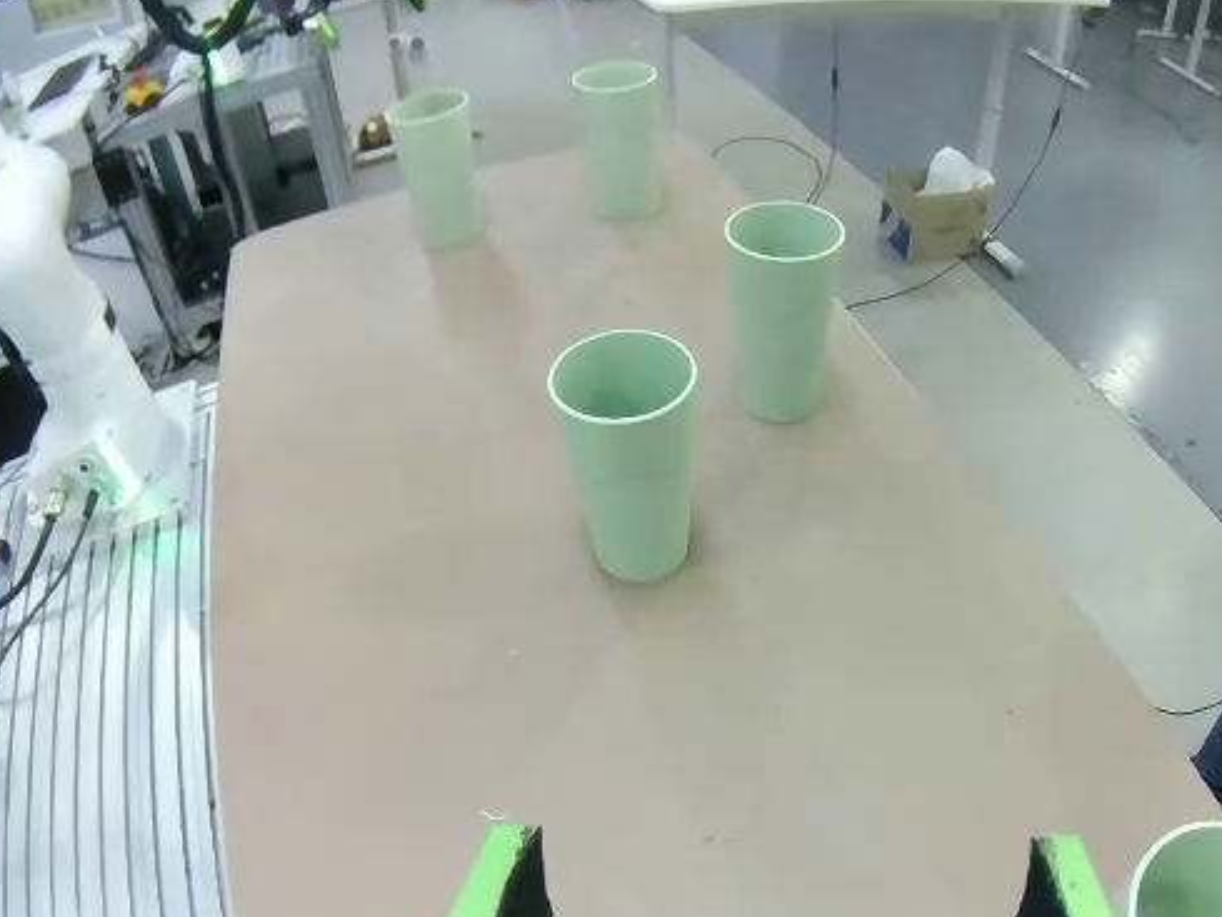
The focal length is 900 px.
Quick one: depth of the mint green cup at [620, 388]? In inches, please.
The mint green cup at [620, 388] sits about 22.3 in away.
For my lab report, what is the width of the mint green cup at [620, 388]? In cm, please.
7.2 cm or so.
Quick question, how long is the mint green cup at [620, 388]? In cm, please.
Estimated 16.8 cm.
